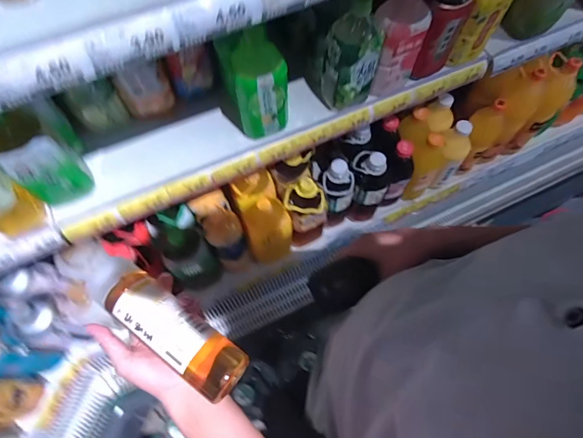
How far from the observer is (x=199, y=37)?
16.77 inches

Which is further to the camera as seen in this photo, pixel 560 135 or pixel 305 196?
pixel 560 135

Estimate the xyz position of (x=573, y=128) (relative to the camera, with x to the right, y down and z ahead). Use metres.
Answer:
(1.002, -0.320, 1.318)

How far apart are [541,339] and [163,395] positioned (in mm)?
359

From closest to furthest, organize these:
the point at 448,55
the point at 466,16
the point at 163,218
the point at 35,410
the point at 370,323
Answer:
the point at 370,323
the point at 466,16
the point at 448,55
the point at 163,218
the point at 35,410

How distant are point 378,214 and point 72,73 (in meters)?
0.920

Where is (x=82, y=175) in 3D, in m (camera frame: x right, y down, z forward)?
(-0.361, -0.075, 0.639)

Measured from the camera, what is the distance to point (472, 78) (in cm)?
84.6

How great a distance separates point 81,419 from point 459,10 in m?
1.362

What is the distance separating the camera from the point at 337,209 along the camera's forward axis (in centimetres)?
100.8

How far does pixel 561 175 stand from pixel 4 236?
1641 millimetres

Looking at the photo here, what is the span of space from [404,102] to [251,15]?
18.51 inches

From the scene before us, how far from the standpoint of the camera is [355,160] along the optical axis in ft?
3.154

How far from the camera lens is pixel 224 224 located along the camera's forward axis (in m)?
0.841

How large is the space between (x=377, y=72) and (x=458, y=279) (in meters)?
0.511

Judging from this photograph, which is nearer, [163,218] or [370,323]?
[370,323]

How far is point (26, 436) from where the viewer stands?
0.931 meters

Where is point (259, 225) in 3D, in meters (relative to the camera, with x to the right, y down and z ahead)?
(-0.075, 0.014, 0.853)

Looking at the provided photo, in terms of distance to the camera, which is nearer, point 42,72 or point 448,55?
point 42,72

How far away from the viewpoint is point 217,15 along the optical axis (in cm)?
41.6

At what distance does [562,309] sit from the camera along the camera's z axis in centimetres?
20.8

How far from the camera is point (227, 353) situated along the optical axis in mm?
397

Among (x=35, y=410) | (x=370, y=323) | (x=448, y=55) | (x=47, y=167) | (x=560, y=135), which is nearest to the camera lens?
(x=370, y=323)
